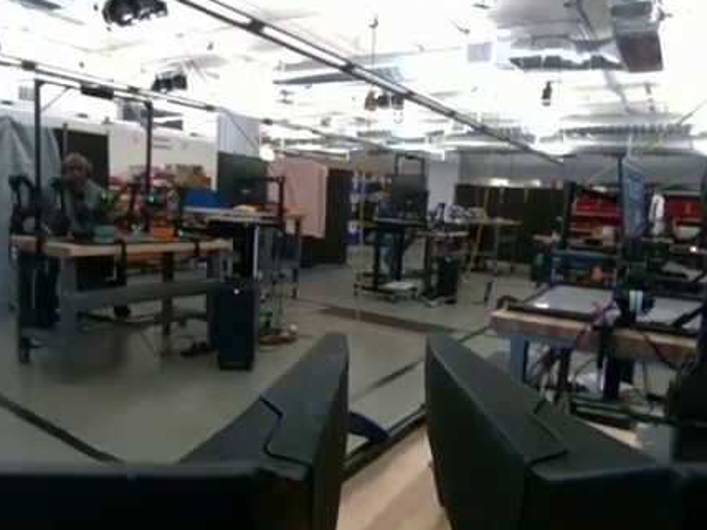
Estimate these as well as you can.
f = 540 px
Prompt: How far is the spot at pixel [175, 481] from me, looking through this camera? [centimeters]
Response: The spot at pixel [175, 481] sits about 3.4 cm away.

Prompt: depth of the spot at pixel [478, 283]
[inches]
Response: About 241.0 in from the camera.

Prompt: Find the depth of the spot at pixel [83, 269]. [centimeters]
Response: It's about 351.4 cm away.

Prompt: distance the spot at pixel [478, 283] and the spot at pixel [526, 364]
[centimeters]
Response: approx 436.4 cm

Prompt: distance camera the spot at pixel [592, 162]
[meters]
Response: Around 5.728 m.

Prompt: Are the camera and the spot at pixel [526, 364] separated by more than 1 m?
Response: Yep

